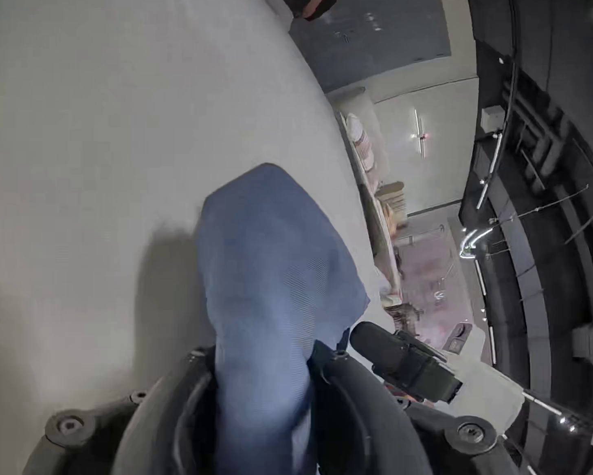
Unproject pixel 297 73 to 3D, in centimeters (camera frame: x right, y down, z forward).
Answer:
(1.6, -57.3, 68.1)

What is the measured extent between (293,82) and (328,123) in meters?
0.40

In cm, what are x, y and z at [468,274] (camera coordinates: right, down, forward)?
(483.5, 96.8, 531.6)

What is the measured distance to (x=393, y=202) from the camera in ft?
16.15

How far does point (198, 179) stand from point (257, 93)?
0.729 feet

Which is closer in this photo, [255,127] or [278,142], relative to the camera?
[255,127]

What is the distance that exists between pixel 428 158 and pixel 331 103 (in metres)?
2.32

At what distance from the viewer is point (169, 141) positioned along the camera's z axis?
141mm

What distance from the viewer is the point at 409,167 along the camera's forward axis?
4050mm

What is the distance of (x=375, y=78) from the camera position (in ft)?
8.25

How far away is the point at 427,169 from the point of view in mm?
4089

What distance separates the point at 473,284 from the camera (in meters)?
5.09

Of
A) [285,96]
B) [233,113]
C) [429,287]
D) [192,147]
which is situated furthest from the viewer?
[429,287]

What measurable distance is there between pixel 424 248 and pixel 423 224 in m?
1.21

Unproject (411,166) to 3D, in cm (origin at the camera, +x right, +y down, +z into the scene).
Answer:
(223.8, -136.4, 403.7)

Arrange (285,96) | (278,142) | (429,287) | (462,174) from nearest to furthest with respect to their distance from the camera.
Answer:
(278,142)
(285,96)
(462,174)
(429,287)

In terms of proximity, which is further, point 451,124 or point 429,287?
point 429,287

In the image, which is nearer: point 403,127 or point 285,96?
point 285,96

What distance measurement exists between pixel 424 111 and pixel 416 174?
154.6 cm

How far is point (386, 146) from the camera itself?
3.60 m

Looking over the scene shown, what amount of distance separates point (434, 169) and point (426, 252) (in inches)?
141.47

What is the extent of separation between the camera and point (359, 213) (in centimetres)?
98.3

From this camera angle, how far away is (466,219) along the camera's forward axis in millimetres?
5416
